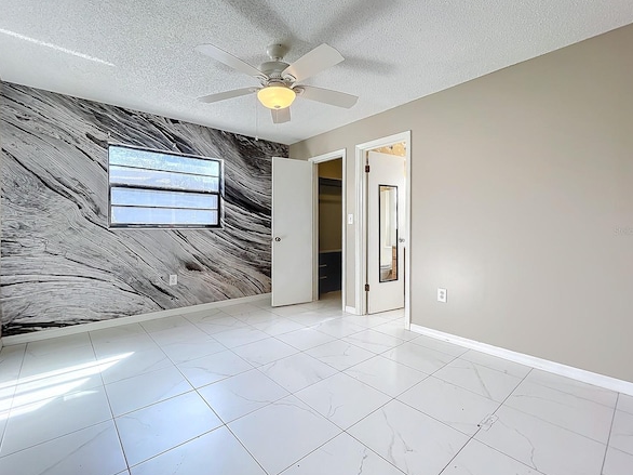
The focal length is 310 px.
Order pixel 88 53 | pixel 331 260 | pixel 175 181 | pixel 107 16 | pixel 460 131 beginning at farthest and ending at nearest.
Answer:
pixel 331 260 → pixel 175 181 → pixel 460 131 → pixel 88 53 → pixel 107 16

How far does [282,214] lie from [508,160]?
8.61 ft

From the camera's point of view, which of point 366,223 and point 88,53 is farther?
point 366,223

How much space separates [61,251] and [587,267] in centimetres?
448

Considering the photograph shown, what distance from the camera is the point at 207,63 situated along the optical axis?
237 centimetres

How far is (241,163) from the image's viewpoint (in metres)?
4.33

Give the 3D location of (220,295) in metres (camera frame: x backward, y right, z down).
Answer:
(-4.16, -1.30, 0.79)

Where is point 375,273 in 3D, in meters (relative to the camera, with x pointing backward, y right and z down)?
(-3.90, 0.74, 0.45)

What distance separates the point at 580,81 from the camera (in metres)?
2.17

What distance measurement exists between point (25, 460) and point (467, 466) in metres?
2.05

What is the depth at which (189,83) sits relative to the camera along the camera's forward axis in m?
2.71

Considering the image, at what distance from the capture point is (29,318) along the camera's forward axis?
2840mm

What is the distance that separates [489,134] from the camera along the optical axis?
2622 mm

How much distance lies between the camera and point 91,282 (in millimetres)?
3161

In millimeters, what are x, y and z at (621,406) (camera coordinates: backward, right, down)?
(-1922, 1833, 1011)

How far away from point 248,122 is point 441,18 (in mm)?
2503

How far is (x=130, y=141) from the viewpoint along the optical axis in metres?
3.37

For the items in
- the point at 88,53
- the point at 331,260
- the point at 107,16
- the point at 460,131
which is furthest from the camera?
the point at 331,260

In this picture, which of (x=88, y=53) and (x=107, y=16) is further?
(x=88, y=53)

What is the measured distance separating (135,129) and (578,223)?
4.23 m

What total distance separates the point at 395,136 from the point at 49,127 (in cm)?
348

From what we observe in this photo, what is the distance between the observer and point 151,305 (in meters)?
3.59

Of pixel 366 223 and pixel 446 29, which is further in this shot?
pixel 366 223
